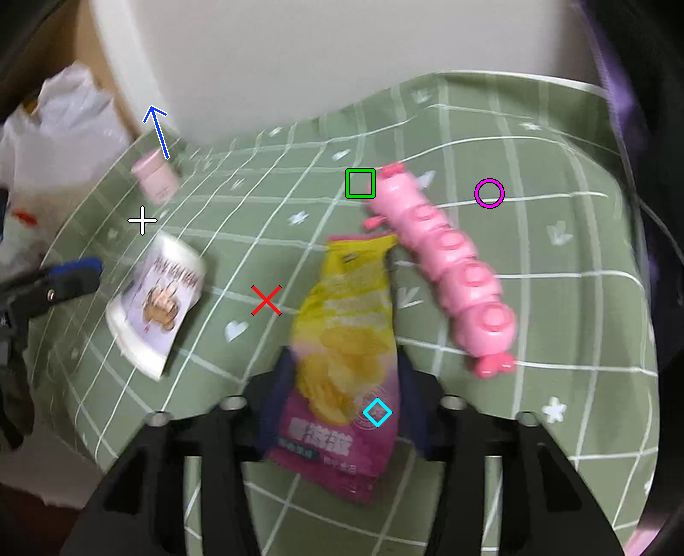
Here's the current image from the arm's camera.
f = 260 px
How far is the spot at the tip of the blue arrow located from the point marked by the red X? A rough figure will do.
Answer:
41 cm
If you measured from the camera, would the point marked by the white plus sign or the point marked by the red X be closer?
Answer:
The point marked by the red X
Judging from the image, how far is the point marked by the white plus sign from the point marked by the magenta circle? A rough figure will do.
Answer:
38 cm
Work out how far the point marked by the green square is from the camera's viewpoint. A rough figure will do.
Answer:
21 cm
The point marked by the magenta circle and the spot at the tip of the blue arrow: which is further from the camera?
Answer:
The spot at the tip of the blue arrow
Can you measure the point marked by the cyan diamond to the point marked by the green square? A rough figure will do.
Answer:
18 cm
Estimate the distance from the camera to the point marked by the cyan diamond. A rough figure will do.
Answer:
10 cm
